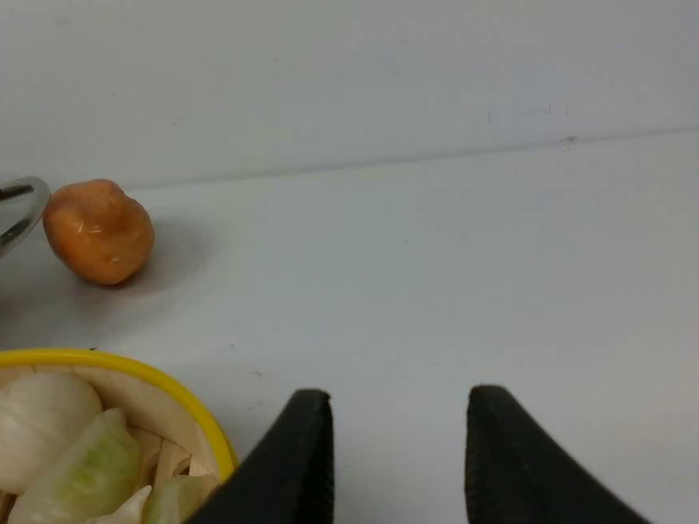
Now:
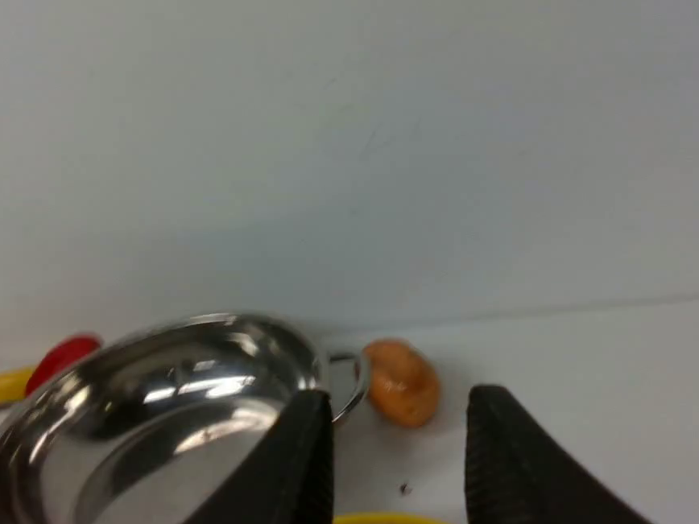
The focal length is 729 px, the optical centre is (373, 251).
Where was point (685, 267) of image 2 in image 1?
[445, 117]
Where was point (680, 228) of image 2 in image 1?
[440, 69]
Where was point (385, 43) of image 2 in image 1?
out of view
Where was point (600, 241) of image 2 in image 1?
[355, 82]
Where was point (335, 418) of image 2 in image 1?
out of view
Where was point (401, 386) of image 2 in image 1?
[96, 229]
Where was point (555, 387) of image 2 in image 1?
[297, 241]
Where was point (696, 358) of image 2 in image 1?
[451, 207]
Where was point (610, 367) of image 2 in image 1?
[360, 219]
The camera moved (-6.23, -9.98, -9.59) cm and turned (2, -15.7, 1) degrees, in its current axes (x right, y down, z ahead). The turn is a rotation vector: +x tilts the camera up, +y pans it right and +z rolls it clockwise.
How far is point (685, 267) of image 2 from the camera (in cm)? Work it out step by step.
Match in image 1: (445, 117)
Lens distortion: small
Corrected for the turn = (445, 117) rotated by (-2, 15.7, -1) degrees = (654, 132)
Shift in y = 132 - 267 = -135 px
Pixels from centre = 132 - 251 = -119 px
Depth = (focal length · move down - pixels from centre · move ahead) / shift = (729 · (-9.98) - (-119) · (-9.59)) / (-135) = (-7275.42 - 1141.21) / (-135) = -8416.63 / (-135) = 62.3 cm
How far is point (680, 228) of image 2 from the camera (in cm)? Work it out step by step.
Match in image 1: (440, 69)
Lens distortion: small
Corrected for the turn = (440, 69) rotated by (-2, 15.7, -1) degrees = (647, 82)
Shift in y = 82 - 228 = -146 px
Pixels from centre = 82 - 251 = -169 px
Depth = (focal length · move down - pixels from centre · move ahead) / shift = (729 · (-9.98) - (-169) · (-9.59)) / (-146) = (-7275.42 - 1620.71) / (-146) = -8896.13 / (-146) = 60.9 cm
